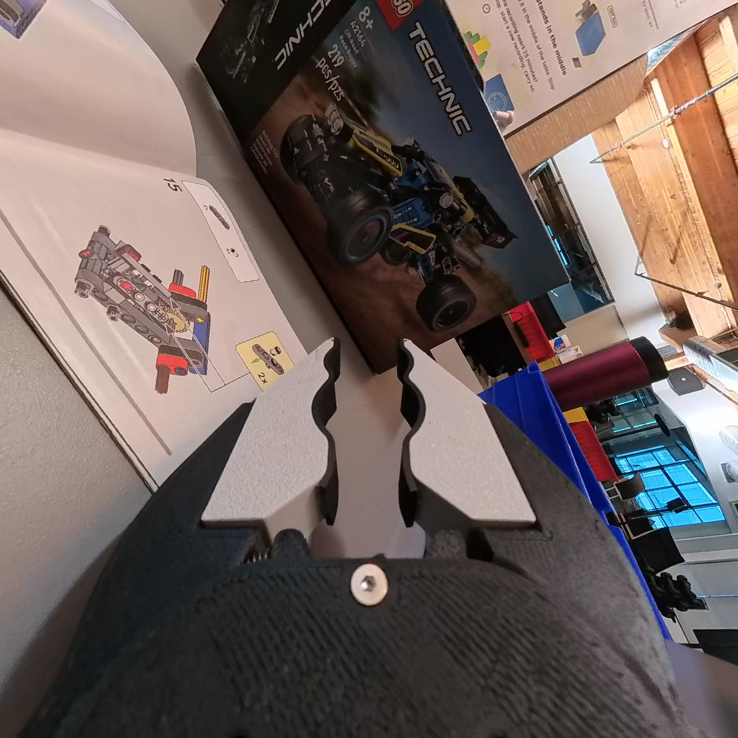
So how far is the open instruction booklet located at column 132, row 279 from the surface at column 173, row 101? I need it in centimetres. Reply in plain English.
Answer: Estimated: 10.4cm.
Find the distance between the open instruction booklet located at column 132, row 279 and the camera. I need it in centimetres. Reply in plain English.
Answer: I'd estimate 11.7cm.
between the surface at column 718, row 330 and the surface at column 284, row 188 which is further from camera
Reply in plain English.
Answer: The surface at column 718, row 330 sits farther back.
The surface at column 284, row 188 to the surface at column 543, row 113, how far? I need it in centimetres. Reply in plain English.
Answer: My estimate is 24.1cm.
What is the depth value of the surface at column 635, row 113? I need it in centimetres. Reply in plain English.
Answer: 419.2cm, roughly.
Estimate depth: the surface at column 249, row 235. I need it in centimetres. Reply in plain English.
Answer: Roughly 18.9cm.
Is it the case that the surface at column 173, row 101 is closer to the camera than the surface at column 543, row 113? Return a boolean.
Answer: true
